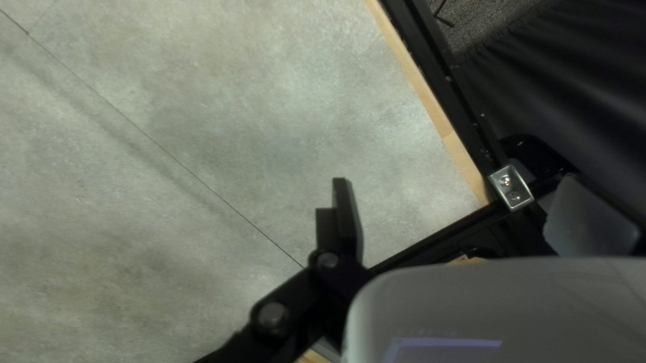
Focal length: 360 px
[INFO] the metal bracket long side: 3.4 centimetres
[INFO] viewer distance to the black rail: 24.3 centimetres
